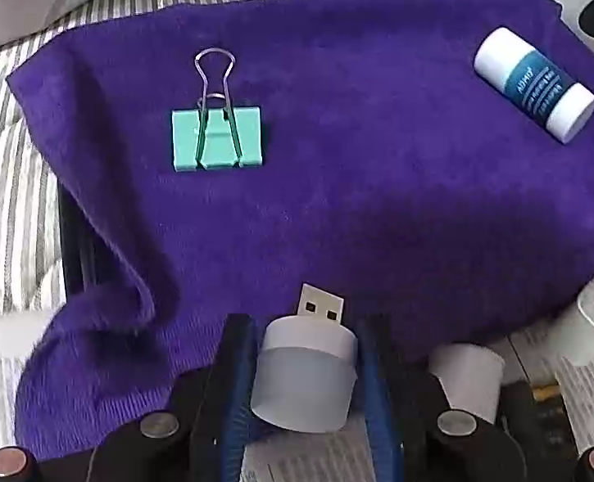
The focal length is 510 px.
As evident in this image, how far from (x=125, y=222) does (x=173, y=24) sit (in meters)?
0.119

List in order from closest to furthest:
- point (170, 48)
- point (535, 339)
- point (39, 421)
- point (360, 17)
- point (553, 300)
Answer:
point (39, 421) → point (553, 300) → point (535, 339) → point (170, 48) → point (360, 17)

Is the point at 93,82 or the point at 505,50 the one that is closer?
the point at 93,82

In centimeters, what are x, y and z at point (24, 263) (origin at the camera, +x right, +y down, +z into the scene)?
(-12.1, 1.2, 20.0)

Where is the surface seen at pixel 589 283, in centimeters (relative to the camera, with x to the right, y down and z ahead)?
(12.4, 2.0, 18.8)

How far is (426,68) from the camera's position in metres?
0.295

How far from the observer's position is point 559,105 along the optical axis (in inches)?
9.92

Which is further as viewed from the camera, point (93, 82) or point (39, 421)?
point (93, 82)

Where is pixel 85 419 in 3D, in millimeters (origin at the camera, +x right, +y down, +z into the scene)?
(-62, 54, 133)

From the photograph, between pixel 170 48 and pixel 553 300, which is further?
pixel 170 48

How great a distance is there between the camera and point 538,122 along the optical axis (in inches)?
10.68

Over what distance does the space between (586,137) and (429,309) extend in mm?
176

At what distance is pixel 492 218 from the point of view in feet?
0.767

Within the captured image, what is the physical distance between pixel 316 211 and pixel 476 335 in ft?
0.295

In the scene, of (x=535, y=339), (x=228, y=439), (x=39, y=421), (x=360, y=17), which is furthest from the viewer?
(x=360, y=17)

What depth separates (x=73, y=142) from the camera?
19.5 centimetres

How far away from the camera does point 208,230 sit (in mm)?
213

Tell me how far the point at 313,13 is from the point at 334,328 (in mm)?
221

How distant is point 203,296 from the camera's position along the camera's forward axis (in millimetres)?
197

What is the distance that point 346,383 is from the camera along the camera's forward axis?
0.112 meters

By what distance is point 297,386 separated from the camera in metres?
0.109

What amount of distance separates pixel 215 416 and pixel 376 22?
0.272m

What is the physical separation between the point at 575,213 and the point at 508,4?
168 mm
